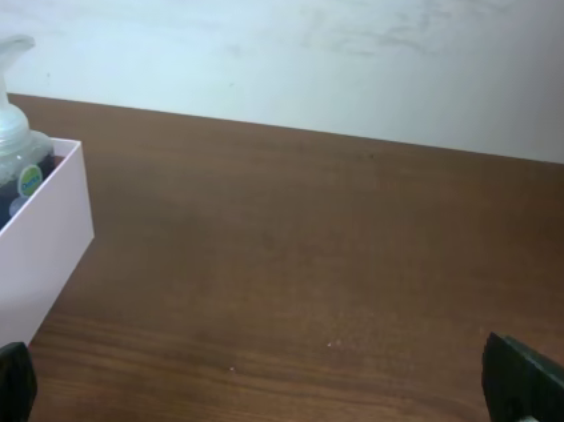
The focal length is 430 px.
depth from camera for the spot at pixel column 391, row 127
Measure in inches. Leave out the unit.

24.2

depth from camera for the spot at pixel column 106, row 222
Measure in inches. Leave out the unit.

15.1

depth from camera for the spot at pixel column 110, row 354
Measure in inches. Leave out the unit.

10.7

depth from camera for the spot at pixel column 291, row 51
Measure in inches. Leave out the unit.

22.0

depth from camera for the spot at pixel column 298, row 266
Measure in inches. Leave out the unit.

14.7

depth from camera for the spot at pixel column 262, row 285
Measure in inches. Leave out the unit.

13.7

